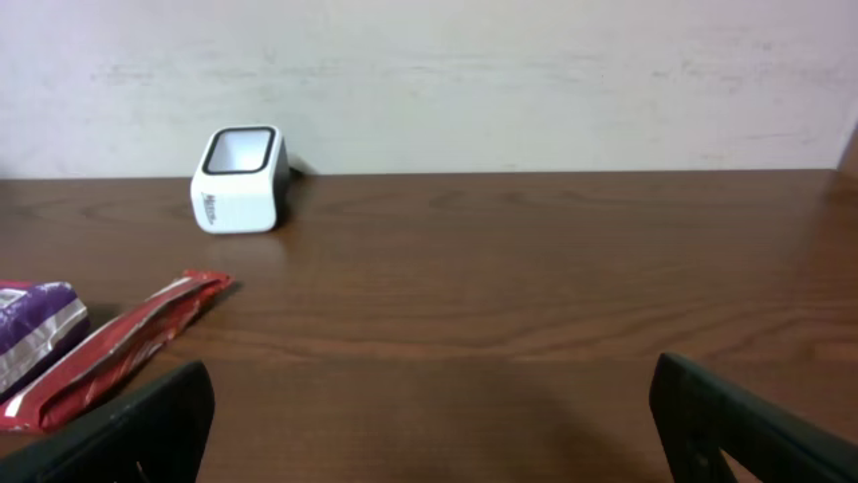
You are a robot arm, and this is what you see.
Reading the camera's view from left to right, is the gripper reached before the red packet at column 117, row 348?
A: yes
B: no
B
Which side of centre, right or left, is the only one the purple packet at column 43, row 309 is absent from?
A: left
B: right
B
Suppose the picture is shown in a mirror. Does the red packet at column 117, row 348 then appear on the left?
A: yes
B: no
B
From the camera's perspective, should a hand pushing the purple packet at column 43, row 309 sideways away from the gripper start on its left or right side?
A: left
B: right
B
